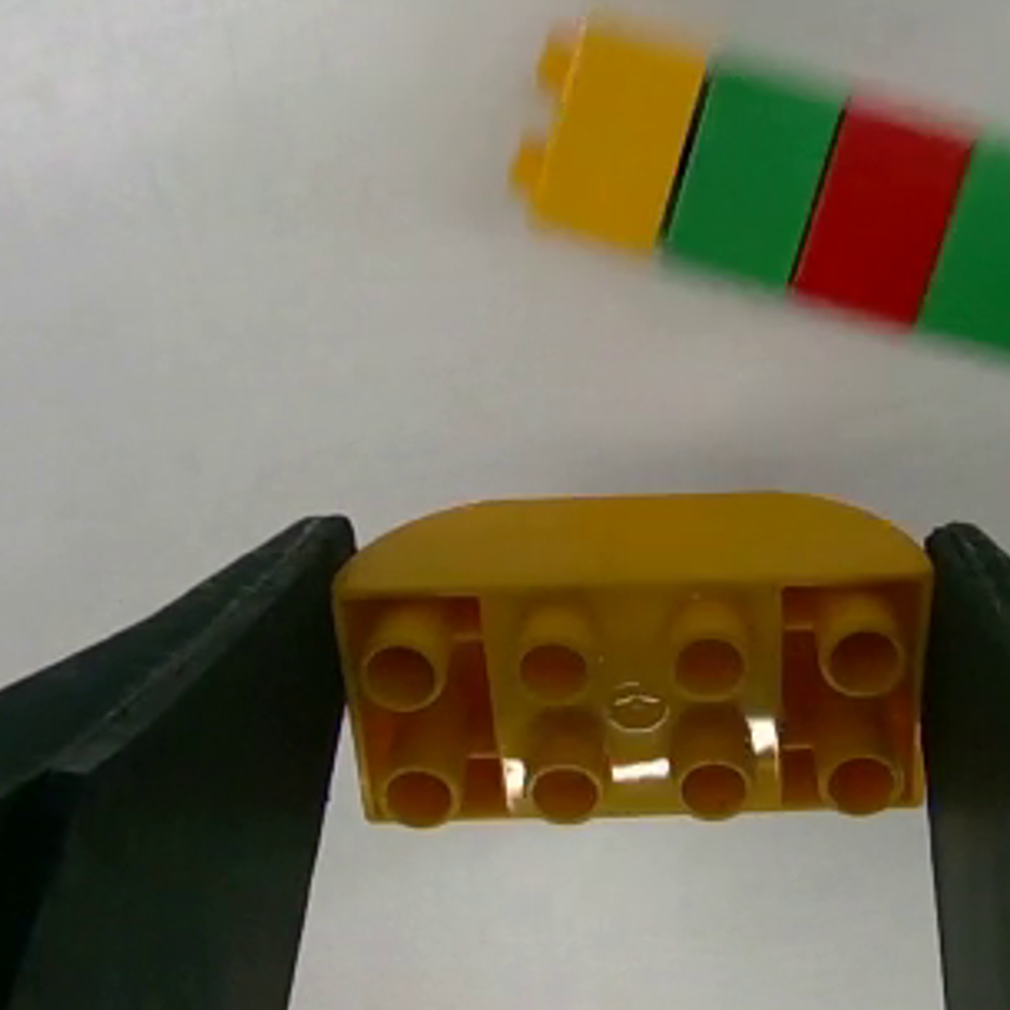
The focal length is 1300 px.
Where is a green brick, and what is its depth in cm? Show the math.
Pixel: (763, 137)
Edges: (723, 272), (780, 78)
Size in the image = √((780 − 723)² + (272 − 78)²) = 202 px
Real size ≈ 3.0 cm
Depth = focal length × real size ÷ size in the image = 1300 × 3.0 ÷ 202 = 19.3 cm
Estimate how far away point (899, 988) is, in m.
0.255
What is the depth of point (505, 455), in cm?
23.3
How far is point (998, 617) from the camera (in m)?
0.110
